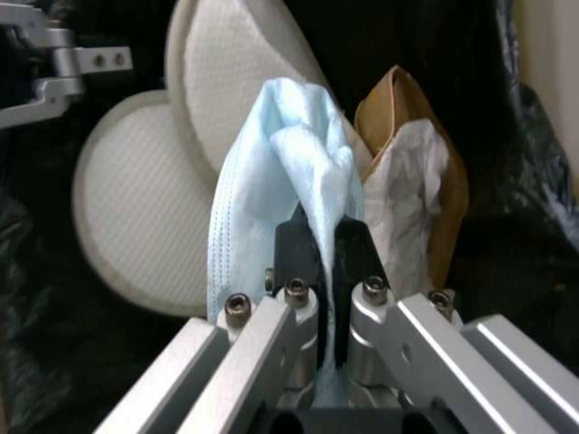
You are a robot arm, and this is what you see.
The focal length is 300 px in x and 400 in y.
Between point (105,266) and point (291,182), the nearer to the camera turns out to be point (291,182).
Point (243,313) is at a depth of 3 in.
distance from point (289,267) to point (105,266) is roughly 5 in
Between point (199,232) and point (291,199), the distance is 4 in.
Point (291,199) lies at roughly 5 in from the camera.
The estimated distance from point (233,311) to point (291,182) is 2 in.
